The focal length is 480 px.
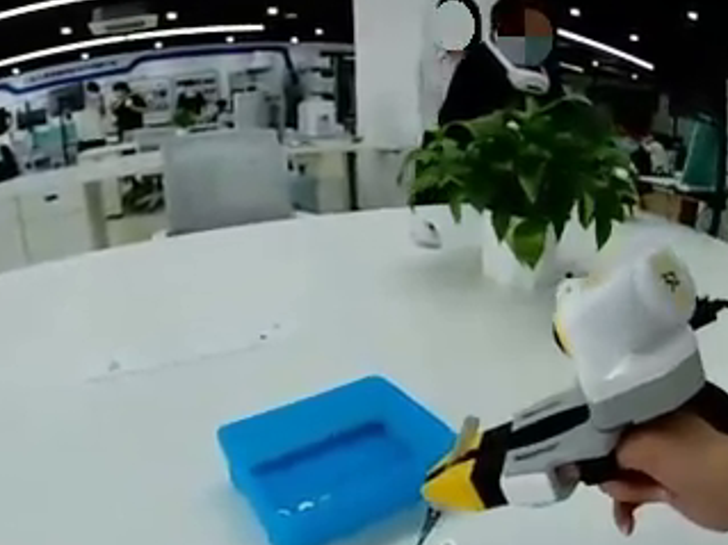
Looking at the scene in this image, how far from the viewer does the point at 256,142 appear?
1.708 m

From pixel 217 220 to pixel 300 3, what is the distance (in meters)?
4.666

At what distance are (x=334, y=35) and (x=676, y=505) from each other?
6124mm

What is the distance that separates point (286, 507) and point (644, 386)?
11.08 inches

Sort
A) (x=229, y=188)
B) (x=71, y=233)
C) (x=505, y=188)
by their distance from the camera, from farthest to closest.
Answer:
(x=71, y=233) > (x=229, y=188) > (x=505, y=188)

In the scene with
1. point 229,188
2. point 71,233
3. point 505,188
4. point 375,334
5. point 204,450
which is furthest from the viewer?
point 71,233

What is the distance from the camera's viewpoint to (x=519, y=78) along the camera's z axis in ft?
4.834

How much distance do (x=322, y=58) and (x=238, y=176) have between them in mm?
4487

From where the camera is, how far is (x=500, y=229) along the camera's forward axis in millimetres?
730

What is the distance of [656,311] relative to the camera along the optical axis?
18.3cm

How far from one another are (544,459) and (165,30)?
19.686 feet

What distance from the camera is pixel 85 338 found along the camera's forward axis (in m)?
0.600

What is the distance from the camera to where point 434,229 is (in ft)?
3.330

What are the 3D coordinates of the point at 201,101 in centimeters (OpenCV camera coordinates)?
(-180.5, -205.2, 517.1)

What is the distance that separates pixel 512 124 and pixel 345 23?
5473mm

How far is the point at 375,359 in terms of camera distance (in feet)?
1.884

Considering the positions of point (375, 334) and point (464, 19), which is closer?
point (375, 334)

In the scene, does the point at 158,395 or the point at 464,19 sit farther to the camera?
the point at 464,19

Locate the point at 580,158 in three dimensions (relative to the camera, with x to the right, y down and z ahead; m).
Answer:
(0.327, -0.176, 0.660)

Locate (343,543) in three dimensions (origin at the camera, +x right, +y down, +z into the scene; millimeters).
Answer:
(-10, 200, 318)

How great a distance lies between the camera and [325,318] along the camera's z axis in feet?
2.207

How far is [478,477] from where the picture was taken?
9.84 inches
